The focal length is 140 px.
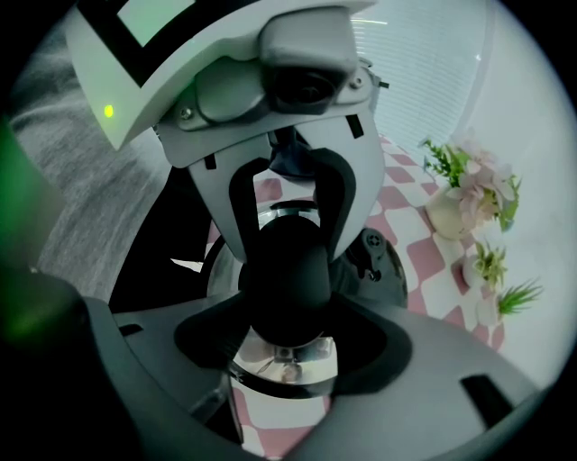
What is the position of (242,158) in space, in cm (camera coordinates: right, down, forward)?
(-2.9, -4.3, 7.6)

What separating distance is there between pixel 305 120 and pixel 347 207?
65mm

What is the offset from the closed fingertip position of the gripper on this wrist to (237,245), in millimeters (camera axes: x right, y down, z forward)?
(-37, -39, 5)

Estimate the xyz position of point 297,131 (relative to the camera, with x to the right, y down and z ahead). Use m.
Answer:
(0.005, -0.057, 0.069)

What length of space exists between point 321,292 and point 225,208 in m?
0.085

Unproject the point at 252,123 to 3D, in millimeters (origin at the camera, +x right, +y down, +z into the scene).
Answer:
(-20, -58, 63)

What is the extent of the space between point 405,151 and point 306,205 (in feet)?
1.527

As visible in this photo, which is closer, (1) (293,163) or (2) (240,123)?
(2) (240,123)

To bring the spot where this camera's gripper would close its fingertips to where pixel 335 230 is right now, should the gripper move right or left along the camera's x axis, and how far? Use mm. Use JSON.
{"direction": "right", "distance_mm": 45}

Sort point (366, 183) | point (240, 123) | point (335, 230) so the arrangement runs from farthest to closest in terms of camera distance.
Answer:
point (335, 230) → point (366, 183) → point (240, 123)

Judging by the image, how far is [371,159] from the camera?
0.252 feet

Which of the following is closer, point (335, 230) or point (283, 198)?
point (335, 230)

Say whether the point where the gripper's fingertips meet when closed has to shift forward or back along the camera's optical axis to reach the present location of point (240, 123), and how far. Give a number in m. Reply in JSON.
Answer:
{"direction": "back", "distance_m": 0.045}

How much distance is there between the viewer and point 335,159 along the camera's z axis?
0.079 m

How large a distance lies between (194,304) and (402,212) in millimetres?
313

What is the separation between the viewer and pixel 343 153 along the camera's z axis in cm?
7.5

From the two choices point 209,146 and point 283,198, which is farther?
point 283,198

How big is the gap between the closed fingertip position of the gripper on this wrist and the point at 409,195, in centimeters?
32.7

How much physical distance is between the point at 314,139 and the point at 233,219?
0.079m

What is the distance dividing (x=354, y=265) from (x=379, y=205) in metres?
0.175

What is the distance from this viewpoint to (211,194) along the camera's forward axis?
0.291 feet

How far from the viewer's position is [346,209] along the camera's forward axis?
0.097 meters

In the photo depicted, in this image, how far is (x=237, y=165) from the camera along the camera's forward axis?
0.255 feet

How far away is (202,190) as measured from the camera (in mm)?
86

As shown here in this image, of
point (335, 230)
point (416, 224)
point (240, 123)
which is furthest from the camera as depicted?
point (416, 224)

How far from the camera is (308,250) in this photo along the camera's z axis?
0.082 meters

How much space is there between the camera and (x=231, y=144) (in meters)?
0.069
